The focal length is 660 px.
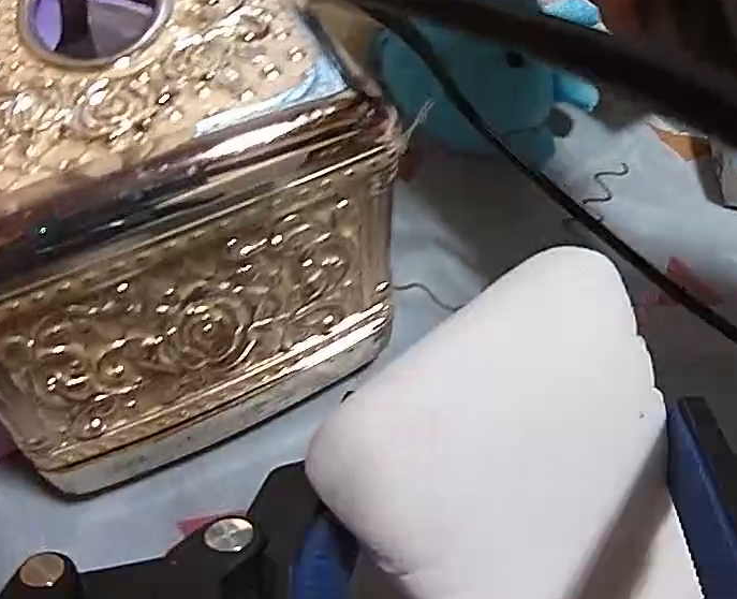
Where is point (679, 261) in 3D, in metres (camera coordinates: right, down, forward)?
(0.122, -0.014, 0.240)

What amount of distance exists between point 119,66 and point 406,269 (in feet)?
0.423

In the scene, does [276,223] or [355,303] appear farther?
[355,303]

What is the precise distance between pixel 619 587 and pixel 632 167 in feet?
0.707

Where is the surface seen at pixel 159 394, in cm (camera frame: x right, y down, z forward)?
(-5.6, 2.5, 16.7)

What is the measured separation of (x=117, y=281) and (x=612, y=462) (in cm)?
10.5

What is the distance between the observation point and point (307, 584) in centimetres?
8.2

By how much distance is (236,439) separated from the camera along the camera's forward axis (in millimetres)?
199

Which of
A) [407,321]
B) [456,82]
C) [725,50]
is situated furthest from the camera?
[456,82]

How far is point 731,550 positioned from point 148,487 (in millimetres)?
165

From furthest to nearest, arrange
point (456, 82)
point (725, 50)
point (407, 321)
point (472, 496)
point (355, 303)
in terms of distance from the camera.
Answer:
point (456, 82), point (407, 321), point (355, 303), point (725, 50), point (472, 496)

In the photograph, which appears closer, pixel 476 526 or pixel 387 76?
pixel 476 526

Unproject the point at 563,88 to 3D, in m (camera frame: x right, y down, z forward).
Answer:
(0.085, -0.093, 0.271)

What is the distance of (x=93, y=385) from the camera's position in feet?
0.506

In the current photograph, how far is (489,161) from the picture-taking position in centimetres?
27.5

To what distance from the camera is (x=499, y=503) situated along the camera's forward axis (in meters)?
0.094

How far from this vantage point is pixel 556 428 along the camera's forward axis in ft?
0.319

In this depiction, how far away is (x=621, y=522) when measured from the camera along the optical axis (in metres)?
0.104

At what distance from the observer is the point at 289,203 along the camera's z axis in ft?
0.481

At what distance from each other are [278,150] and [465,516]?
8.4 centimetres

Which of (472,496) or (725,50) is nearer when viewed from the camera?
(472,496)

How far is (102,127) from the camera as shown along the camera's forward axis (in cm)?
13.1

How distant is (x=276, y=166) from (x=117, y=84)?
4.4 centimetres
